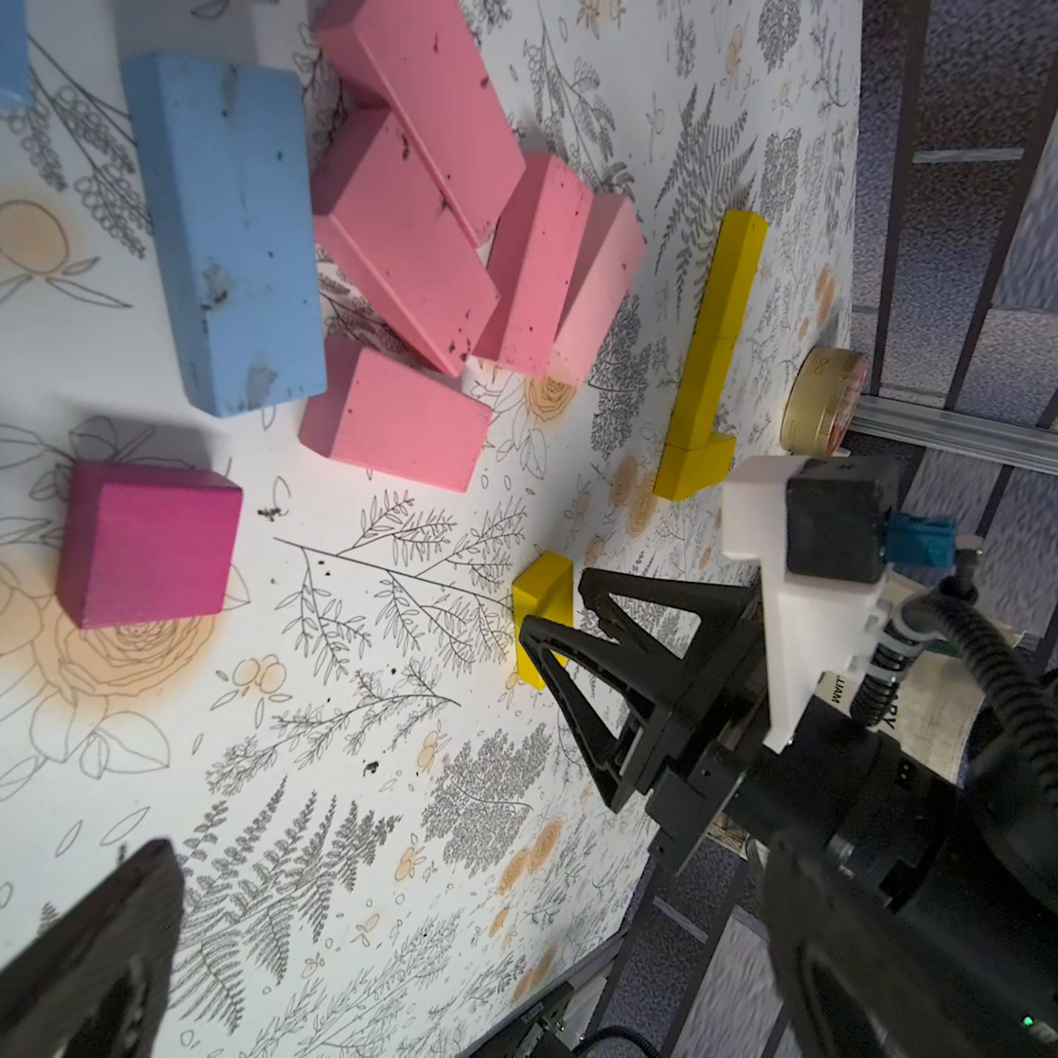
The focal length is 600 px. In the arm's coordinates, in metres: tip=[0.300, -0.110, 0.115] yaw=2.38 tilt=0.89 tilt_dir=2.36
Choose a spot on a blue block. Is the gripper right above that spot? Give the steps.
Blue block: pixel (218, 119)
Going straight down, the gripper lands at: (166, 624)
Error right in the picture: about 0.024 m
Error up in the picture: about 0.101 m
Picture right, in the arm's axes = (cos(yaw), sin(yaw)) = (cos(2.38), sin(2.38)) = (-0.724, 0.690)
Picture up, in the arm's axes = (-sin(yaw), cos(yaw)) = (-0.690, -0.724)
Move = error right * picture right + error up * picture up = 0.024 * (-0.724, 0.690) + 0.101 * (-0.690, -0.724) = (-0.087, -0.057) m
New position = tip + move = (0.300, -0.110) + (-0.087, -0.057) = (0.213, -0.167) m
Distance to move = sqrt((-0.087)^2 + (-0.057)^2) = 0.104 m
Lined up (within 0.02 m)? 0.104 >= 0.02, so no
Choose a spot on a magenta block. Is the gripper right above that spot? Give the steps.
Magenta block: pixel (152, 519)
Going straight down, the gripper lands at: (166, 624)
Error right in the picture: about -0.003 m
Error up in the picture: about 0.034 m
Picture right, in the arm's axes = (cos(yaw), sin(yaw)) = (cos(2.38), sin(2.38)) = (-0.724, 0.690)
Picture up, in the arm's axes = (-sin(yaw), cos(yaw)) = (-0.690, -0.724)
Move = error right * picture right + error up * picture up = -0.003 * (-0.724, 0.690) + 0.034 * (-0.690, -0.724) = (-0.021, -0.027) m
New position = tip + move = (0.300, -0.110) + (-0.021, -0.027) = (0.279, -0.137) m
Distance to move = sqrt((-0.021)^2 + (-0.027)^2) = 0.034 m
Lined up (within 0.02 m)? 0.034 >= 0.02, so no
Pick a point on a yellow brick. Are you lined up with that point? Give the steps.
Yellow brick: pixel (547, 582)
Going straight down, the gripper lands at: (166, 624)
Error right in the picture: about 0.157 m
Error up in the picture: about -0.060 m, after correcting for the viewing angle (in raw pixels, the point is above the landing spot)
Picture right, in the arm's axes = (cos(yaw), sin(yaw)) = (cos(2.38), sin(2.38)) = (-0.724, 0.690)
Picture up, in the arm's axes = (-sin(yaw), cos(yaw)) = (-0.690, -0.724)
Move = error right * picture right + error up * picture up = 0.157 * (-0.724, 0.690) + (-0.060) * (-0.690, -0.724) = (-0.072, 0.152) m
New position = tip + move = (0.300, -0.110) + (-0.072, 0.152) = (0.228, 0.042) m
Distance to move = sqrt((-0.072)^2 + 0.152^2) = 0.168 m
Lined up (within 0.02 m)? 0.168 >= 0.02, so no
